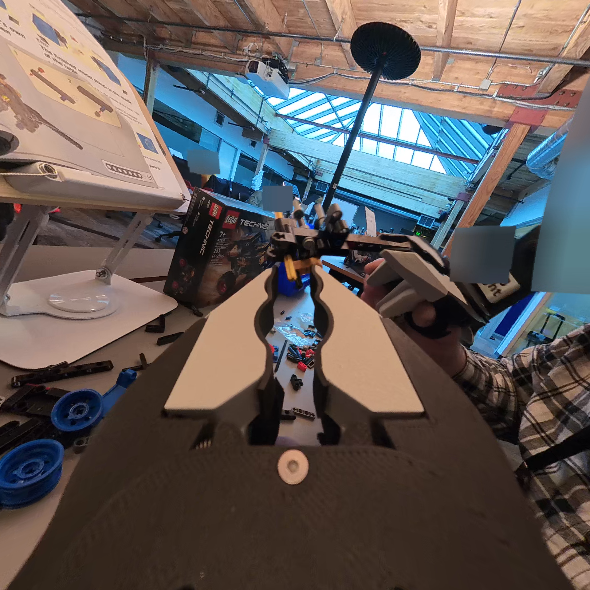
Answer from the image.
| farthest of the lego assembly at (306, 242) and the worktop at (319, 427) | the worktop |
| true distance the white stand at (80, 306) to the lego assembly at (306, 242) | 13.3 in |
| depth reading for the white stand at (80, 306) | 12.6 in |
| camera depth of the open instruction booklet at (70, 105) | 10.0 in |
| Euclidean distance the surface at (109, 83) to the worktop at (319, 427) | 20.8 in |
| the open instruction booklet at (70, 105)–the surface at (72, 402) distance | 11.4 in |
